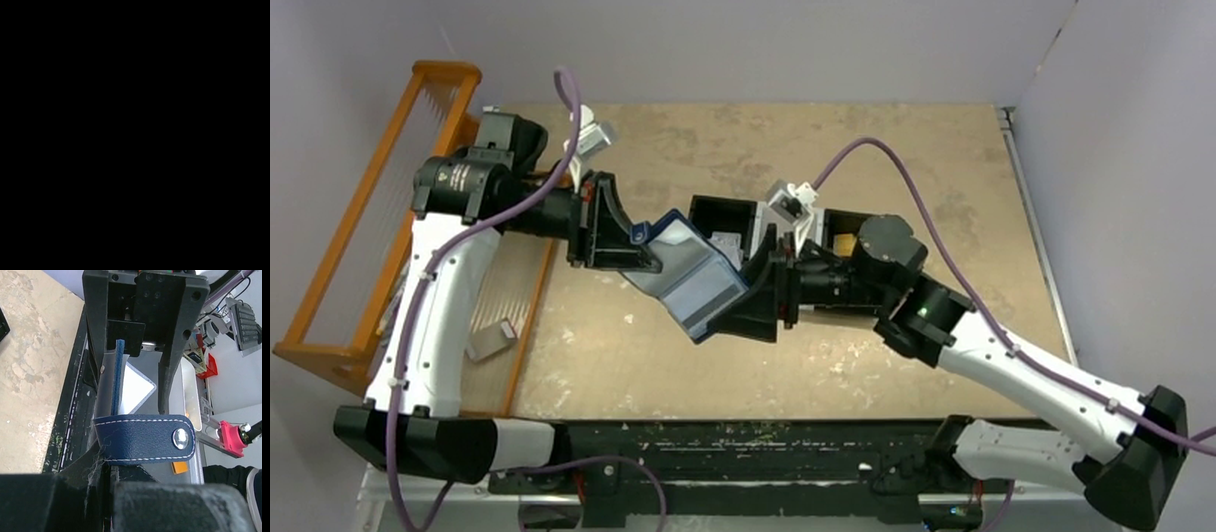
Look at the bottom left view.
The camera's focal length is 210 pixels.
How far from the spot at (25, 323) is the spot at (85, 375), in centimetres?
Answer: 21.3 centimetres
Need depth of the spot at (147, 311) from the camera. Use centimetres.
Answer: 20.6 centimetres
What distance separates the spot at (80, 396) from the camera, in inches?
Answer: 23.5 inches
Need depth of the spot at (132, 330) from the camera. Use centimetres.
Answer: 22.1 centimetres
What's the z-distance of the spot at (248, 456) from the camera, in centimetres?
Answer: 223.6 centimetres
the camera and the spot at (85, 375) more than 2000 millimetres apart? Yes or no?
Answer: No
